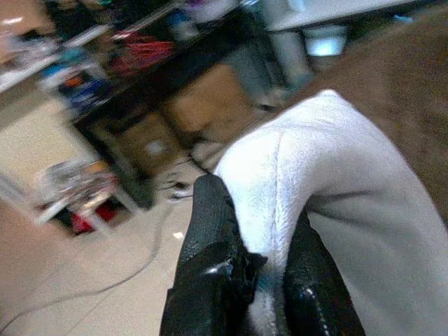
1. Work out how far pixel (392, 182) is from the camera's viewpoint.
Estimated at 9.9 cm.
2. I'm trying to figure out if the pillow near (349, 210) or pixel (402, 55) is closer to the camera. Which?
It's the pillow near (349, 210).
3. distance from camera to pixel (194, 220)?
Pixel (194, 220) sits about 6.8 cm away.
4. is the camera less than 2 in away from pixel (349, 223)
no
